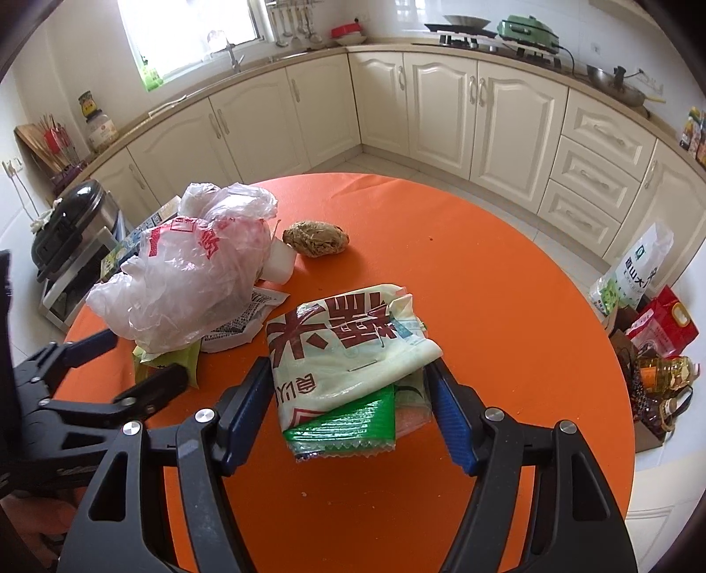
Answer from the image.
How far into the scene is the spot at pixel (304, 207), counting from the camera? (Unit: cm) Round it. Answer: The depth is 24 centimeters.
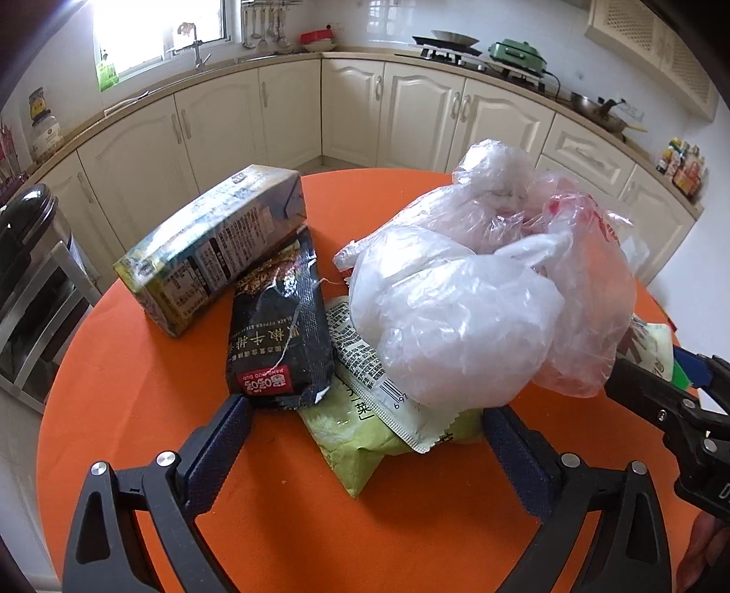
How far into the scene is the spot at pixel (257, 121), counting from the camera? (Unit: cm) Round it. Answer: The depth is 108 centimeters.
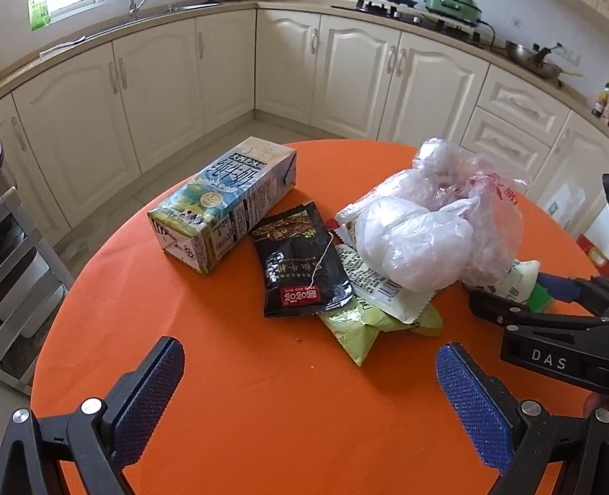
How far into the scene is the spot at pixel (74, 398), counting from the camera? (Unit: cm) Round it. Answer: The depth is 17 centimeters.
